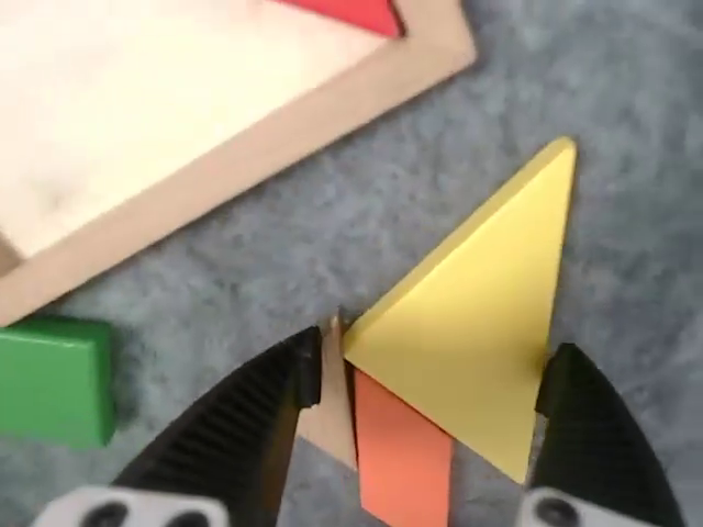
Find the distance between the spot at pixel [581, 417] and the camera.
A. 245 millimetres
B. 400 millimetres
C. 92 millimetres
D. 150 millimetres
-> C
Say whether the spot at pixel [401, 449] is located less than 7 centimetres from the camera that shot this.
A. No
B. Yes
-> A
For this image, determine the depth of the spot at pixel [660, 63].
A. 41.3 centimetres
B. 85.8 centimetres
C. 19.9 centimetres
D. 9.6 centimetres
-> D
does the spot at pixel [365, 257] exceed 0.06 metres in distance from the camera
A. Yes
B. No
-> A
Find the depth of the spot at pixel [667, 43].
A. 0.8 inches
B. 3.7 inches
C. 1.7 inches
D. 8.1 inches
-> B
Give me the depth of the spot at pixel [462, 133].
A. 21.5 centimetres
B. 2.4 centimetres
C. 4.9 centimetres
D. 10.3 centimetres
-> D
